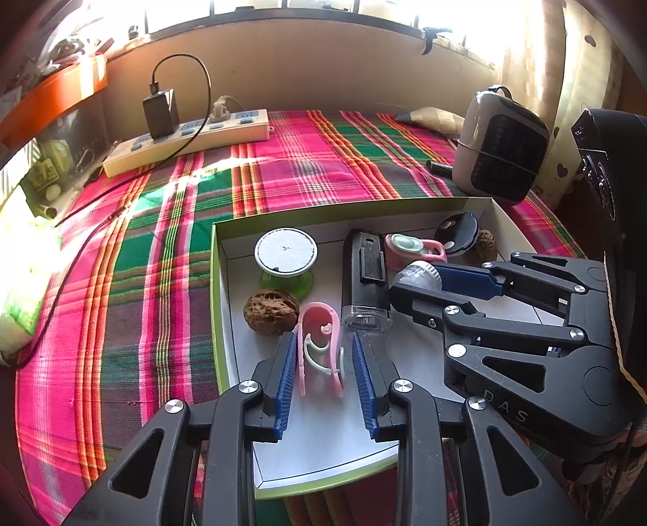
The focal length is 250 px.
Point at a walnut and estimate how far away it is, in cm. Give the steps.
Position in the image: (271, 312)
Edges: (268, 337), (273, 289)
Span in pixels = √((273 - 268)² + (337 - 289)²) = 48 px
Real span ≈ 2.5 cm
Depth = focal length × real span / span in pixels = 250 × 2.5 / 48 = 13.0 cm
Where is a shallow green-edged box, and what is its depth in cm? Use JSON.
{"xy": [216, 308], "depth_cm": 11.4}
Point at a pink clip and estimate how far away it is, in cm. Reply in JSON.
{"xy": [320, 350], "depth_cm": 12.1}
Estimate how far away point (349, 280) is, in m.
0.143
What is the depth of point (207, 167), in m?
0.245
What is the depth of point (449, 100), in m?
0.446
